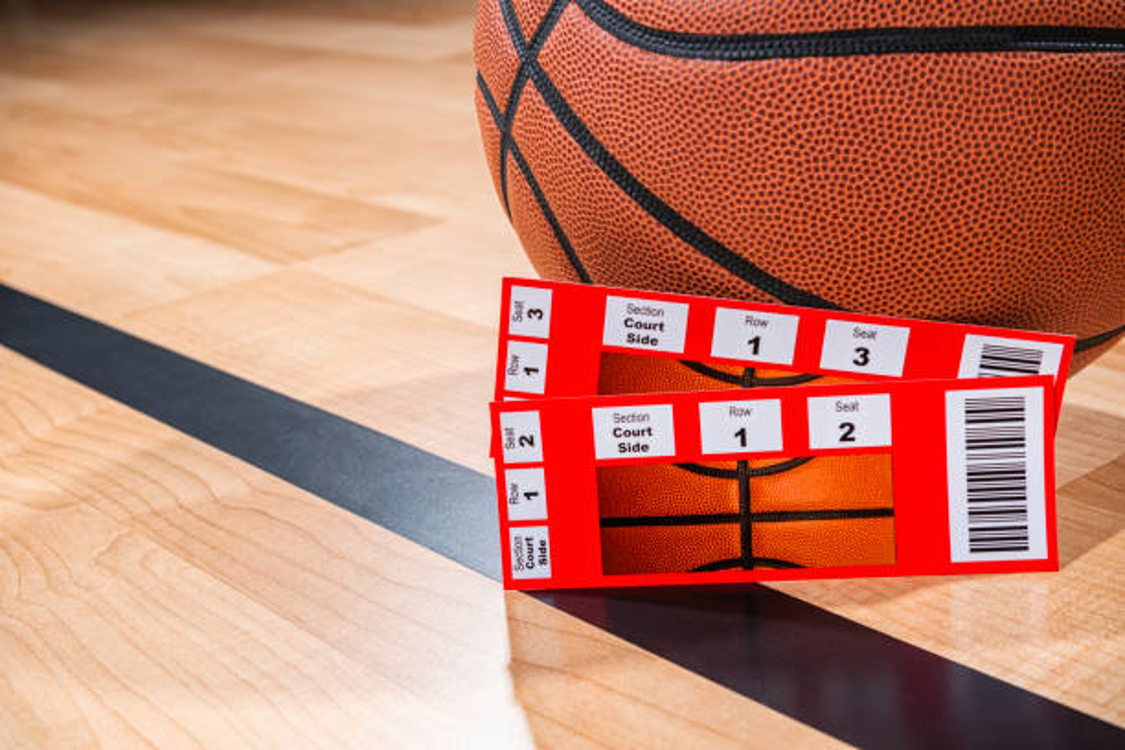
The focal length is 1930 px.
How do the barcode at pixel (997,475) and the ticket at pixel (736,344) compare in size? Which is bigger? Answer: The ticket.
